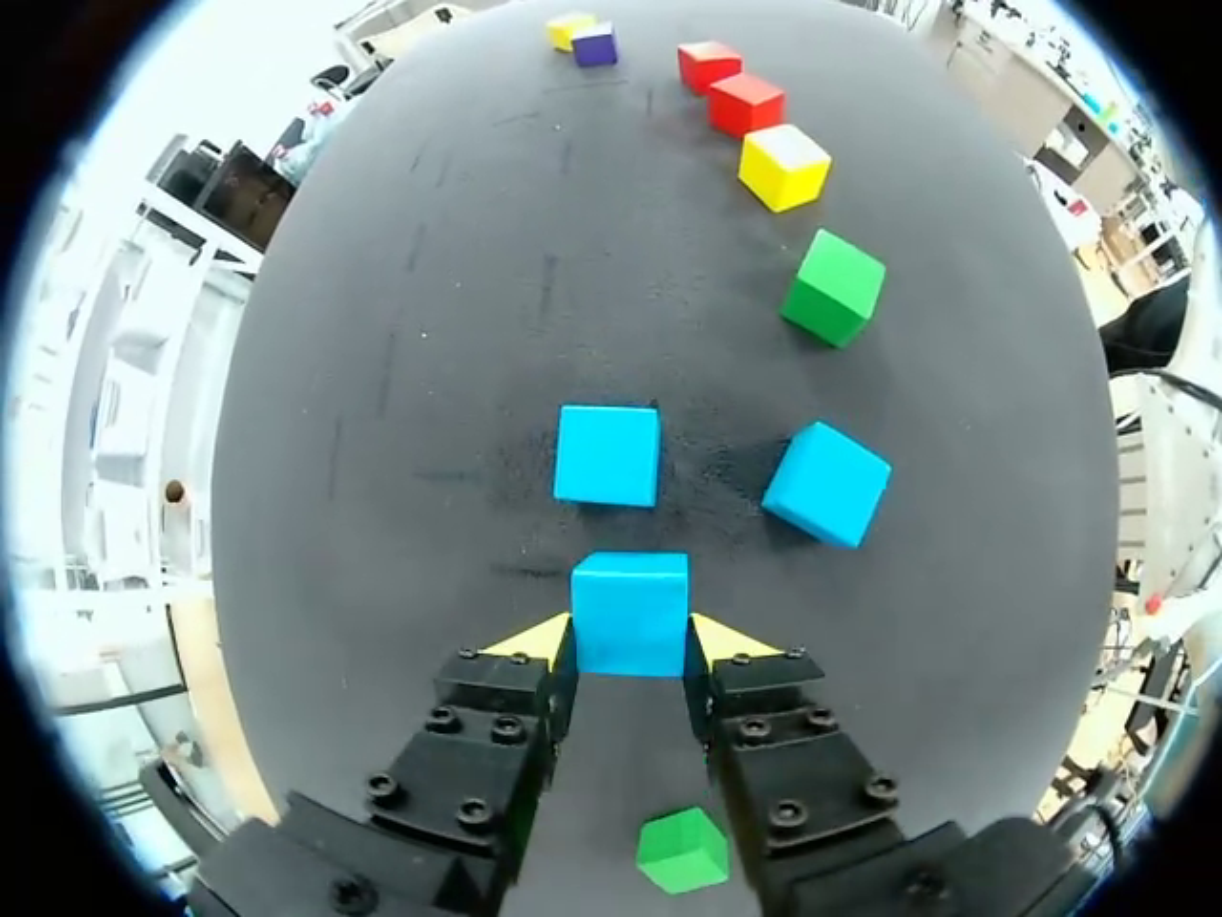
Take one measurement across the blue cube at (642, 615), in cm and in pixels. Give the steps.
True span ≈ 3.0 cm
Edge pixels: (571, 615), (688, 615)
Apparent span = 688 − 571 = 117 px
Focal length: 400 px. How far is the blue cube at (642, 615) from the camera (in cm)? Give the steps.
Distance = focal length × true span ÷ apparent span = 400 × 3.0 ÷ 117 = 10.3 cm
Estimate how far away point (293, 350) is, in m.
0.190
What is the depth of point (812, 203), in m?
0.155
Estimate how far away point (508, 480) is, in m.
0.160
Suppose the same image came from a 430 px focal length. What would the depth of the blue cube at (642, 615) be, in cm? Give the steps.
Distance = focal length × true span ÷ apparent span = 430 × 3.0 ÷ 117 = 11.0 cm
